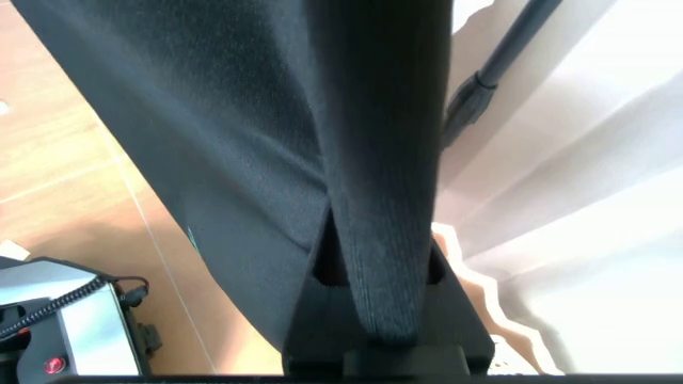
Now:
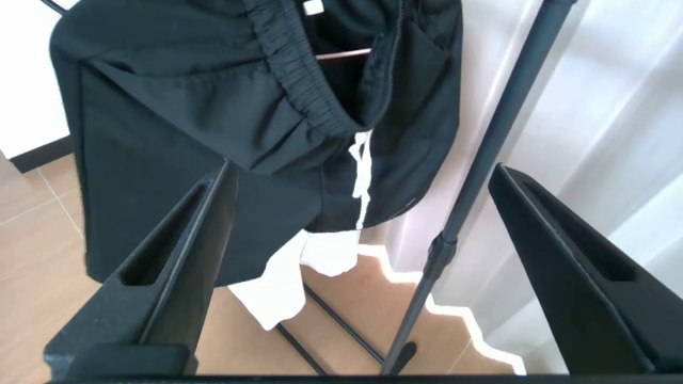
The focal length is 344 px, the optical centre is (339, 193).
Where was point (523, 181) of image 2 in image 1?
moved
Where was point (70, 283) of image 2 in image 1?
[41, 94]
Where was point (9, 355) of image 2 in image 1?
out of view
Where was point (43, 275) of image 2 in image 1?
[10, 79]
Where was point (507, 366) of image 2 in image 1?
[473, 286]
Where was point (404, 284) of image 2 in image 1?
hidden
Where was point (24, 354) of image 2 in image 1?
out of view
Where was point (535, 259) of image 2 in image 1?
on the gripper
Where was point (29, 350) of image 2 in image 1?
out of view
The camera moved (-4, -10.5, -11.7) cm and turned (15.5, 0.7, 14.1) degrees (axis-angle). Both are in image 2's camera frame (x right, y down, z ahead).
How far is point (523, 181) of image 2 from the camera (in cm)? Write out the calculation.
Same point in image 1: it moved, so can't triangulate
Estimated depth ≈ 12.9 cm
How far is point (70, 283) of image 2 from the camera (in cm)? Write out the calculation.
Same point in image 1: (41, 94)
Lens distortion: too large to triangulate
Estimated depth ≈ 127.0 cm
